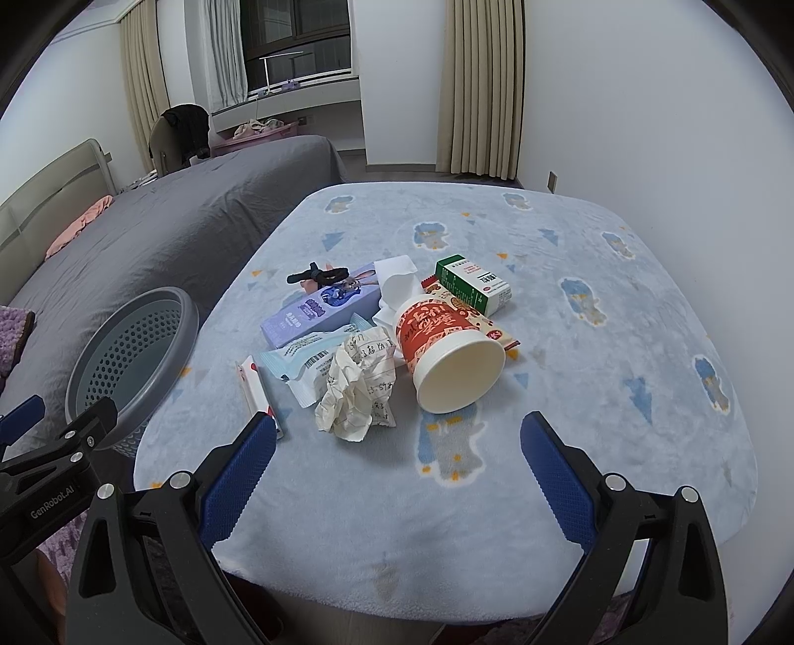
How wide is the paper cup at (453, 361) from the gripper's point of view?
6.0 centimetres

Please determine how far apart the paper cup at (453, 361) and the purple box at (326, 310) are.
13.6 centimetres

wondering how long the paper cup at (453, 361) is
9.2 centimetres

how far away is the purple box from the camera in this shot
28.0 centimetres

